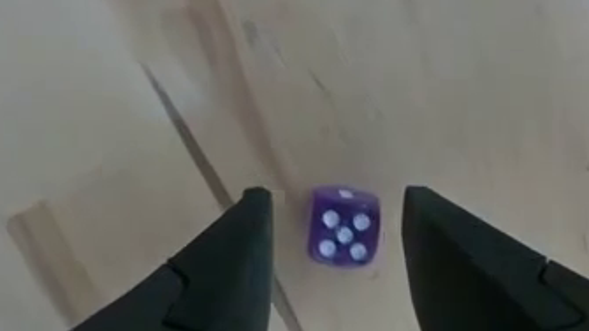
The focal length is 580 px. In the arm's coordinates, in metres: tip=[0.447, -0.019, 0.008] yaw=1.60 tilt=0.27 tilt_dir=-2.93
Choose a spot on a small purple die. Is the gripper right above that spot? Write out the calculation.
Small purple die: at (341, 228)
Where the gripper would land: (349, 211)
Error right in the image ≈ -0.002 m
Error up in the image ≈ -0.004 m
Image right, in the arm's axes = (cos(yaw), sin(yaw)) = (cos(1.60), sin(1.60)) = (-0.029, 1.000)
Image up, in the arm's axes = (-sin(yaw), cos(yaw)) = (-1.000, -0.029)
Move = error right × image right + error up × image up = -0.002 × (-0.029, 1.000) + (-0.004) × (-1.000, -0.029) = (0.004, -0.002) m
New position = tip + move = (0.447, -0.019) + (0.004, -0.002) = (0.451, -0.021) m
Length of the move = √(0.004² + (-0.002)²) = 0.004 m
Lined up (within 0.02 m)? 0.004 < 0.02, so yes
